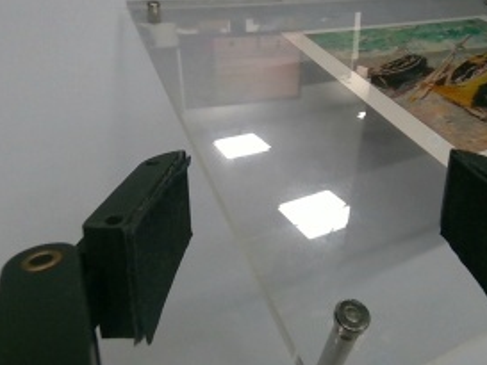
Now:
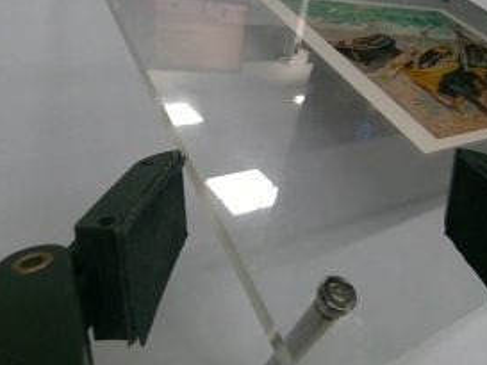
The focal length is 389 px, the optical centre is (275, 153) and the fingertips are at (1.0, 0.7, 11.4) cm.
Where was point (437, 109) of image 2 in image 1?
[470, 124]
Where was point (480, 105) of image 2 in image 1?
out of view
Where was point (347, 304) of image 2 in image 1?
[360, 324]
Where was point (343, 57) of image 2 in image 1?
[371, 85]
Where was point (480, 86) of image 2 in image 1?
out of view
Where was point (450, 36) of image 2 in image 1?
out of view
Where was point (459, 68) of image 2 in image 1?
out of view
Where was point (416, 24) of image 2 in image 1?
[452, 36]
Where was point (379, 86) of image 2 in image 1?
[406, 109]
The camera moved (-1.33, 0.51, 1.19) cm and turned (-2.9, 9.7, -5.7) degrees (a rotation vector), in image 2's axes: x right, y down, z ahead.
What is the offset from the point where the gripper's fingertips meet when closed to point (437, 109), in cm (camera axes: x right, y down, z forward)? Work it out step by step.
Same point in image 1: (470, 124)
Lens distortion: small
With the camera's turn undone = (470, 124) rotated by (2.9, -9.7, 5.7) degrees = (397, 122)
Parallax in x = 397 - 437 = -40 px
Pixels from centre = 397 - 275 = 122 px
Depth = (focal length * move right - pixels from centre * move ahead) / parallax = (389 * (-1.33) - 122 * 1.19) / (-40) = (-517.37 - 145.18) / (-40) = -662.55 / (-40) = 16.6 cm
Right of the camera = (x - centre x) * depth / focal length = (437 - 275) * 16.6 / 389 = 6.9 cm
Down from the camera = (y - centre y) * depth / focal length = (109 - 153) * 16.6 / 389 = -1.9 cm
From the fingertips = (right, down, depth) - fingertips = (6.9, -1.9, 16.6) - (1.0, 0.7, 11.4) = (5.9, -2.6, 5.2) cm
Between the fingers? no
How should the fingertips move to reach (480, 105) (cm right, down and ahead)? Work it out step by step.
Same point in image 1: out of view, so can't triangulate
Depth ≈ 17.9 cm
Right of the camera ≈ 9.6 cm
Down from the camera ≈ -2.2 cm
From the fingertips = (right, down, depth) - fingertips = (9.6, -2.2, 17.9) - (1.0, 0.7, 11.4) = (8.6, -2.9, 6.5) cm
Between the fingers? no
